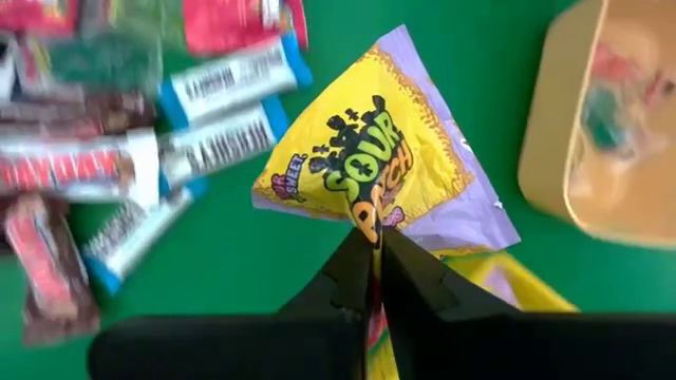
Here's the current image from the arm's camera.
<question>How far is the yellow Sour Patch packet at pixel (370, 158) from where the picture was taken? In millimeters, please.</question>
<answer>99 mm</answer>
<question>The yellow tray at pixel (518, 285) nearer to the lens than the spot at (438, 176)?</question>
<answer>Nope</answer>
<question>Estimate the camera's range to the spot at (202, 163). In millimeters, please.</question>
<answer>211 mm</answer>
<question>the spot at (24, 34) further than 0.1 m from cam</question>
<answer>Yep</answer>
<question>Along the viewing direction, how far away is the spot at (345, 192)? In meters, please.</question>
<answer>0.097 m</answer>
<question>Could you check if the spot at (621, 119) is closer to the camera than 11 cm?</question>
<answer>Nope</answer>
